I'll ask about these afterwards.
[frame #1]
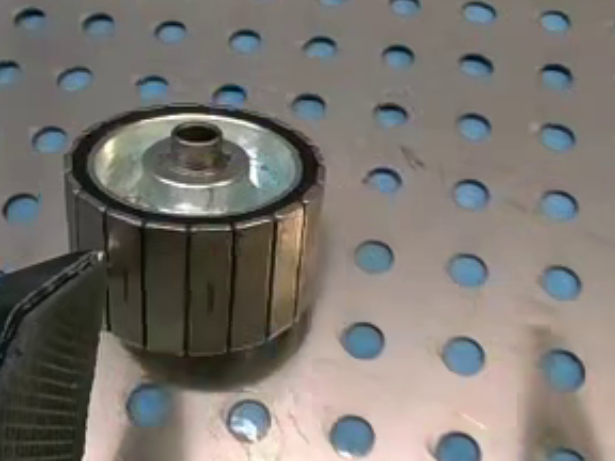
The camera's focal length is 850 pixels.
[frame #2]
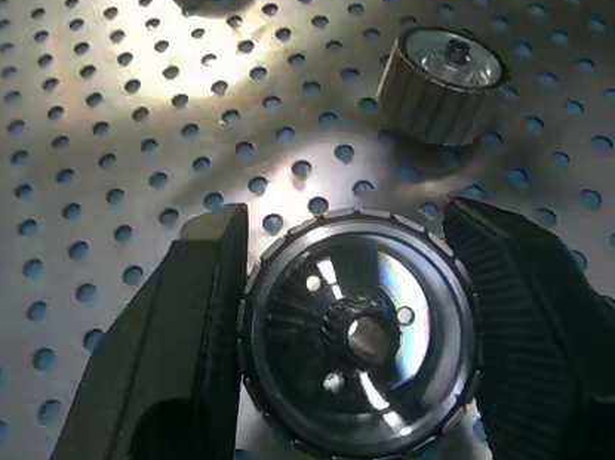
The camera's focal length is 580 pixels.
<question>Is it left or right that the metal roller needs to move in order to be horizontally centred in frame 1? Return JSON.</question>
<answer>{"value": "right"}</answer>
